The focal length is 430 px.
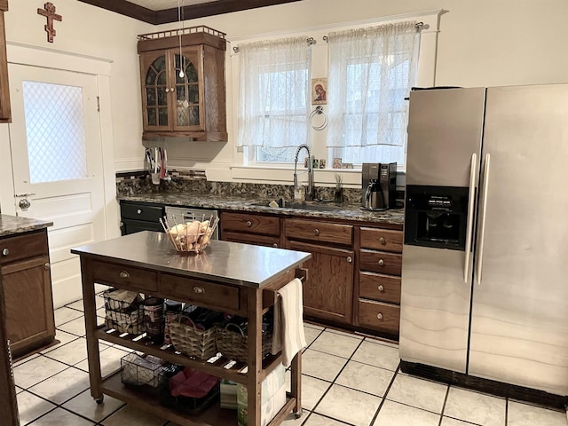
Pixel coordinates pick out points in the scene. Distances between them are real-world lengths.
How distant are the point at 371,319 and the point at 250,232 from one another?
1.20 m

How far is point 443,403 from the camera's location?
245 cm

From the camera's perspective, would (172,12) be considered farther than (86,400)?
Yes

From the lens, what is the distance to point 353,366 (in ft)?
9.32

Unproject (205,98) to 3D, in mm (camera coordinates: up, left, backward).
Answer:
(1078, 736, -4035)

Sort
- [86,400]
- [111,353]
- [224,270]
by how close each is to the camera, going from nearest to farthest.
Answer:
[224,270], [86,400], [111,353]

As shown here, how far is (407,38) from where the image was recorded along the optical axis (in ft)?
10.9

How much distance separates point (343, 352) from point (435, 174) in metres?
1.40

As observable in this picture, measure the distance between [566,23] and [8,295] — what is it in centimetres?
415

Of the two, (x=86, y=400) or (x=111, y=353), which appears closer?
(x=86, y=400)

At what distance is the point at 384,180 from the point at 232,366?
195 centimetres

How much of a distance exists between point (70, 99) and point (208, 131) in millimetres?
1223

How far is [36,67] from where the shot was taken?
353 centimetres

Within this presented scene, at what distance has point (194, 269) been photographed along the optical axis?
75.9 inches

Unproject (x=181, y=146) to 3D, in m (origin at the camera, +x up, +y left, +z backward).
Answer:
(0.71, 1.10, -4.62)

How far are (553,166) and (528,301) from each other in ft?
2.43

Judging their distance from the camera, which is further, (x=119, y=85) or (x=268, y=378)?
(x=119, y=85)

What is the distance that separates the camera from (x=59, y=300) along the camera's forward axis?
12.5 ft

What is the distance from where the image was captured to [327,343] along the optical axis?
10.4 ft

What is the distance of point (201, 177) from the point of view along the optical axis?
4.56 meters

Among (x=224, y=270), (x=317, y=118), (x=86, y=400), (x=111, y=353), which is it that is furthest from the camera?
(x=317, y=118)

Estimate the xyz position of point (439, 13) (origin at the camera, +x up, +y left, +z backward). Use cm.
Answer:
(151, -118, -326)

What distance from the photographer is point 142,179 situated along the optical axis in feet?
15.2
